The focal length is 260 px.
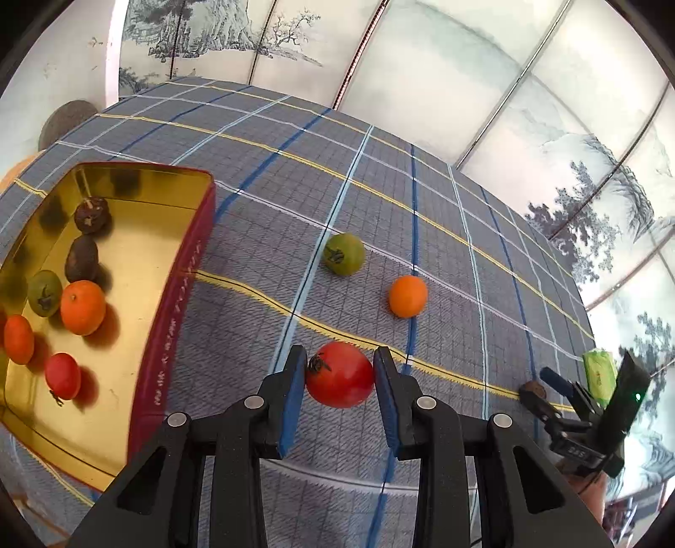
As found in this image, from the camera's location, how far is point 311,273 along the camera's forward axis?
0.223 meters

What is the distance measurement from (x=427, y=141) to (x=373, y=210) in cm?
68.3

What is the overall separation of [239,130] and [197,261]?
0.260 metres

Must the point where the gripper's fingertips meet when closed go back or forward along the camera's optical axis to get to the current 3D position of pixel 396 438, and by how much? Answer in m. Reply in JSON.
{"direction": "back", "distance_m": 0.064}

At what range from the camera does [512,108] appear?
568mm

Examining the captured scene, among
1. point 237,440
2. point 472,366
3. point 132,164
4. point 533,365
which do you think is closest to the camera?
point 237,440

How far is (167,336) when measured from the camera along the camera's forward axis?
12.6 cm

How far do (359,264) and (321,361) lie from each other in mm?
120

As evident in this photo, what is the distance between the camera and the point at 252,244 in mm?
219

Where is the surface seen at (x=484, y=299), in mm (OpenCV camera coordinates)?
(190, 17, 299)

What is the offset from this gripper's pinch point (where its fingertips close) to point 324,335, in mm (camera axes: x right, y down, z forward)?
(-10, 3, 64)

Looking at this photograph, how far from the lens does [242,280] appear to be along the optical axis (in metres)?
0.193

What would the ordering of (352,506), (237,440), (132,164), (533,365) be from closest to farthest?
(237,440) < (352,506) < (132,164) < (533,365)

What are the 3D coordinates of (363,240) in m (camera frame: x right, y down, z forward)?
(0.027, -0.048, 0.271)

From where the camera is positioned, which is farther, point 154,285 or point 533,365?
point 533,365

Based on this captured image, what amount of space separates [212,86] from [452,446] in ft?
2.275

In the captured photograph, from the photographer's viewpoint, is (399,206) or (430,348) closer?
(430,348)

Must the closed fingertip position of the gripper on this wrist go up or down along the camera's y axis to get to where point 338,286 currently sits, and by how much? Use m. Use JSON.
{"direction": "up", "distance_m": 0.034}

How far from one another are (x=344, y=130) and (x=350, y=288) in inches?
14.24

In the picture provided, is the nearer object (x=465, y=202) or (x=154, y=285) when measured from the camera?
(x=154, y=285)

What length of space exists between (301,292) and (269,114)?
1.227 feet

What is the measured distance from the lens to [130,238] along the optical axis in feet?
0.564

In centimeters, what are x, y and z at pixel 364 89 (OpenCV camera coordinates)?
(8.7, -65.1, 68.2)

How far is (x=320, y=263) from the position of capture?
0.232m

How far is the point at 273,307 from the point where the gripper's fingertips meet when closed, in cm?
8.1

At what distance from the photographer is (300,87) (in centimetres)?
76.1

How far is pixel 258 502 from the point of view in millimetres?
42
